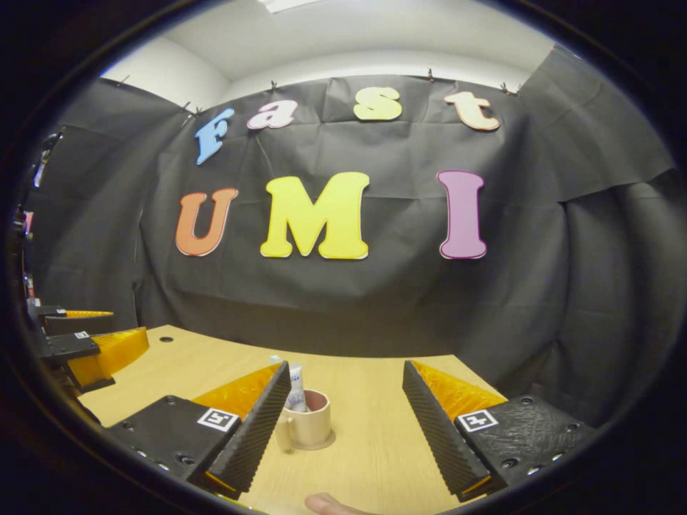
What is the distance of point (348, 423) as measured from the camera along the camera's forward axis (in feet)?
1.074

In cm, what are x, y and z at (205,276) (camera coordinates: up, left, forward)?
(-7.9, 53.2, 76.1)

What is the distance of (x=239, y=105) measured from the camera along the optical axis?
863 millimetres

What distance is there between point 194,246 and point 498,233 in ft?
3.604

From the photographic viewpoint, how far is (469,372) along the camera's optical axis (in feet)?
1.619

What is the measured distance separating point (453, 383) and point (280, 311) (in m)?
0.654

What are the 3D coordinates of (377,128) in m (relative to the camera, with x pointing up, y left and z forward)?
(0.545, -0.121, 0.718)

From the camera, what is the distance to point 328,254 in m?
0.693

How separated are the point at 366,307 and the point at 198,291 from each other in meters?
0.635

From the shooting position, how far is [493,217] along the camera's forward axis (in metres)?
0.559

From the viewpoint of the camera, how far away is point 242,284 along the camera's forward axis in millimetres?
726

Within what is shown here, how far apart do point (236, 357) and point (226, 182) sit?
2.479 feet

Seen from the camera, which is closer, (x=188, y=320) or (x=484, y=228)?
(x=484, y=228)

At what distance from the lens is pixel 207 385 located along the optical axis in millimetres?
397

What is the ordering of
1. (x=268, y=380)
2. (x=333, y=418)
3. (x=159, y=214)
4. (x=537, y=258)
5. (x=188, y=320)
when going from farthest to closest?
(x=159, y=214) > (x=188, y=320) > (x=537, y=258) > (x=333, y=418) > (x=268, y=380)

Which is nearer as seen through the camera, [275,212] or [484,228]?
[484,228]

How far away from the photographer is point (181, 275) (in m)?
0.781
